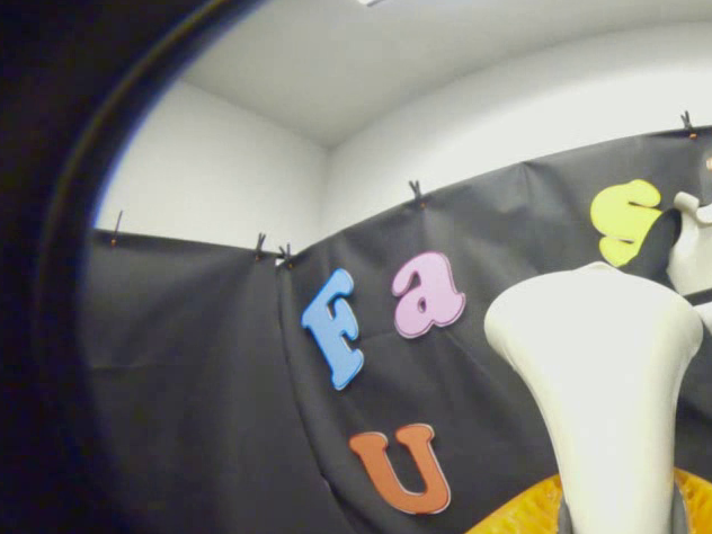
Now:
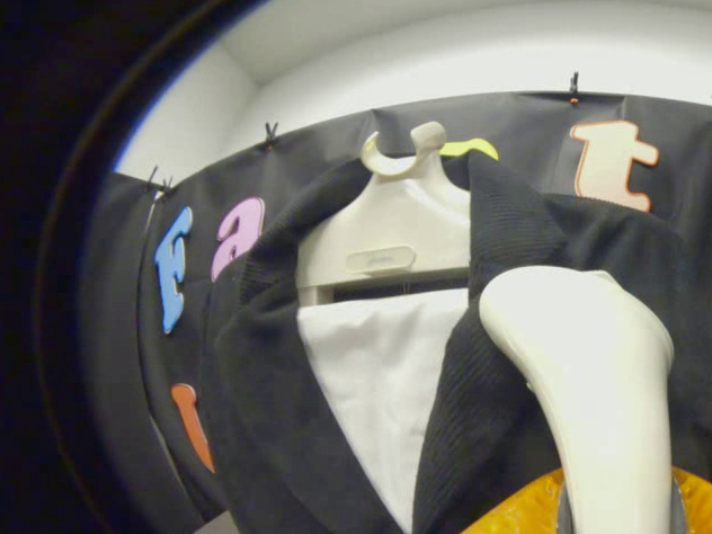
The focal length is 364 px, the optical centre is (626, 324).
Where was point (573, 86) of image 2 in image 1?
[687, 123]
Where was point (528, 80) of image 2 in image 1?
[643, 121]
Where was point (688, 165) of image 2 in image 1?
out of view
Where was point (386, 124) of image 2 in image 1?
[546, 174]
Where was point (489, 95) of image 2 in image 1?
[625, 139]
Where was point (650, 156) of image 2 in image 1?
out of view
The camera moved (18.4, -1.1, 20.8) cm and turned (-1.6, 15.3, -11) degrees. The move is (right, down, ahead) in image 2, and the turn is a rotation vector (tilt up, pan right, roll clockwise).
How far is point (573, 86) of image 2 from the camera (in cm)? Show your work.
In image 1: (687, 123)
Lens distortion: too large to triangulate
Estimated depth ≈ 68.3 cm
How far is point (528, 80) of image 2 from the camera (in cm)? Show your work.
In image 1: (643, 121)
Lens distortion: too large to triangulate
Estimated depth ≈ 65.2 cm
